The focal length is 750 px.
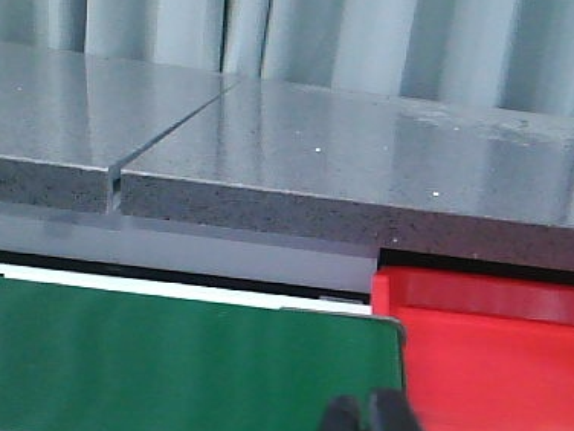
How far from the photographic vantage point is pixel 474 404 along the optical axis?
0.50 m

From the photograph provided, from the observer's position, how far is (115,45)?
1260 mm

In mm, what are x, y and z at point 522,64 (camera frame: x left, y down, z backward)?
(-386, -247, -1216)

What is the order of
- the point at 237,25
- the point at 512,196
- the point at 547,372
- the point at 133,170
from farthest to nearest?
the point at 237,25
the point at 512,196
the point at 133,170
the point at 547,372

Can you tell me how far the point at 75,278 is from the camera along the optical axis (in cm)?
65.0

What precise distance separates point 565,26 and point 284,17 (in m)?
0.45

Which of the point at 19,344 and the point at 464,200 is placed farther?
the point at 464,200

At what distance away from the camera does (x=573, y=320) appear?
62.5cm

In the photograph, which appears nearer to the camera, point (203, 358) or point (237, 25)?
point (203, 358)

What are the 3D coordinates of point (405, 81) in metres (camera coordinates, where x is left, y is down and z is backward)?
(-0.193, -0.218, -1.225)

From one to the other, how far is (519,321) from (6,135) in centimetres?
47.8

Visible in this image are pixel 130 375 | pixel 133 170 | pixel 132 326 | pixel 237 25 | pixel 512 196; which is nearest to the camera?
pixel 130 375

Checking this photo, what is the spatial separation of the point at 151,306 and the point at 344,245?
0.22 meters

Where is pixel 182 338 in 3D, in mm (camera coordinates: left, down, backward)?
(57, 68, -420)

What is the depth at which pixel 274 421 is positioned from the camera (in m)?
0.35

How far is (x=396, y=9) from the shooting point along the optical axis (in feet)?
3.92

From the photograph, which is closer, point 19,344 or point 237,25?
point 19,344

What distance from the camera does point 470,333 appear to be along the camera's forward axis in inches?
23.75

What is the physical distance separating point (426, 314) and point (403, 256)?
2.11 inches

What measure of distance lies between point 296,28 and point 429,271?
682 mm

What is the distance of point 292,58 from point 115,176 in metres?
0.65

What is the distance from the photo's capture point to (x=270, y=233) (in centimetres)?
63.2

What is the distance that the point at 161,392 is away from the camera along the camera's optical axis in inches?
14.51
